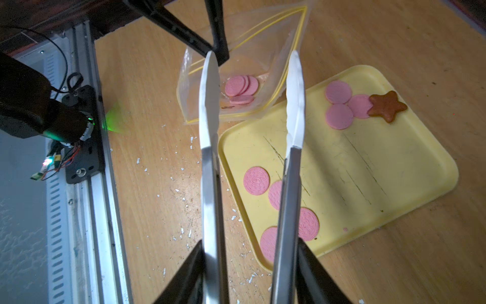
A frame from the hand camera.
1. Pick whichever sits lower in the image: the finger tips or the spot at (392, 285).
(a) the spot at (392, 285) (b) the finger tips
a
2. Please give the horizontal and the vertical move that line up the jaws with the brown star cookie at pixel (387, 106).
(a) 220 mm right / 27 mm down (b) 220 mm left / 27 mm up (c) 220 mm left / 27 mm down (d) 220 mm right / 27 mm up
d
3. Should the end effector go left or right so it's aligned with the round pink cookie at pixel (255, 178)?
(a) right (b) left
a
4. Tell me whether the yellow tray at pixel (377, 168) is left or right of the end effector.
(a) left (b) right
b
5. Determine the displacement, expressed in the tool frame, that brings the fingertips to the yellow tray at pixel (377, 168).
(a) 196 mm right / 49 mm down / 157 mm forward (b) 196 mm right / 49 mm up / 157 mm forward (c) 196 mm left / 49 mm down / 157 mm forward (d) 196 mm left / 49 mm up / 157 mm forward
a
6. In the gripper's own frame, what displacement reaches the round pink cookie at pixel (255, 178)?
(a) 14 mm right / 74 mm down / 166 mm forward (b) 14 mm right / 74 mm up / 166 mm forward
a
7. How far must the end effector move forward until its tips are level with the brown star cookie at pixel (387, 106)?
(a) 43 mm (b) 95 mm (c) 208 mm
c
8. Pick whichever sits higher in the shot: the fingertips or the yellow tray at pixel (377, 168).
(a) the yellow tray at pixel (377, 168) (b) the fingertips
a
